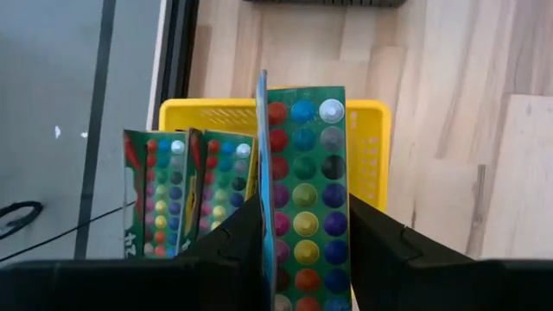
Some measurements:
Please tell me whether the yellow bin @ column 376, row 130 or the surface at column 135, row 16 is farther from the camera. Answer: The surface at column 135, row 16.
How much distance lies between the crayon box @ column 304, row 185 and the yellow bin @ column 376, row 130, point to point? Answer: 99mm.
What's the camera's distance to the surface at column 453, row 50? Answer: 201mm.
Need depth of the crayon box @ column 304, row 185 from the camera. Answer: 80mm.
